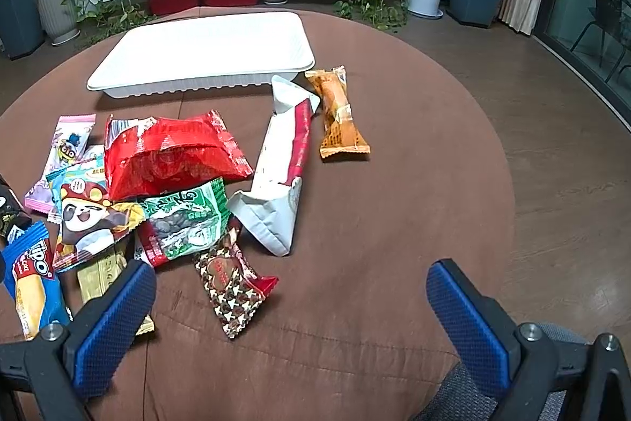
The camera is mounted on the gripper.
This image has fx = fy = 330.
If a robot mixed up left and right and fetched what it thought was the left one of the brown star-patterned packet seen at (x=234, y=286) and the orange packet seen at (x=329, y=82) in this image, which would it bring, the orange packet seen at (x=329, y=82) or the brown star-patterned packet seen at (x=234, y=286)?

the orange packet

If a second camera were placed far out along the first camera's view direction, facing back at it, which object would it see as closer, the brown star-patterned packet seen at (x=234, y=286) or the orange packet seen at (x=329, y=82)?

the orange packet

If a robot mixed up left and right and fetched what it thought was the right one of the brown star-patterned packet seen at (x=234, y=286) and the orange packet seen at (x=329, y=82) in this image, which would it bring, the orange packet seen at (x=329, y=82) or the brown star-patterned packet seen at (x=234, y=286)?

the brown star-patterned packet

